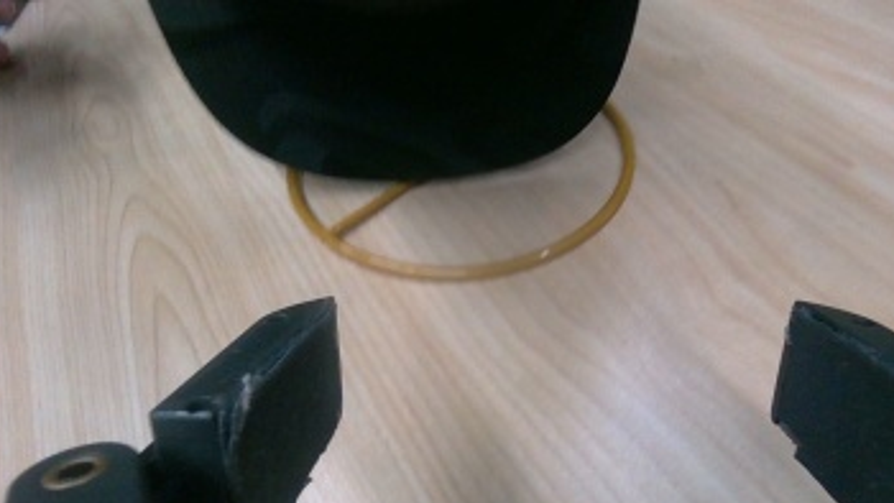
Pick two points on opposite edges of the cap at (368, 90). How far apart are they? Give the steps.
Real span ≈ 16.5 cm
Edges: (195, 90), (611, 90)
Span in the image = 611 - 195 = 416 px
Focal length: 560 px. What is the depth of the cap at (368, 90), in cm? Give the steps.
Depth = focal length * real span / span in the image = 560 * 16.5 / 416 = 22.2 cm
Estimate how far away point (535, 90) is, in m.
0.224
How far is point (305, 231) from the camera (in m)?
0.231
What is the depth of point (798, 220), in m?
0.226
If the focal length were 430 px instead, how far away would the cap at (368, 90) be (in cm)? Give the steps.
Depth = focal length * real span / span in the image = 430 * 16.5 / 416 = 17.1 cm
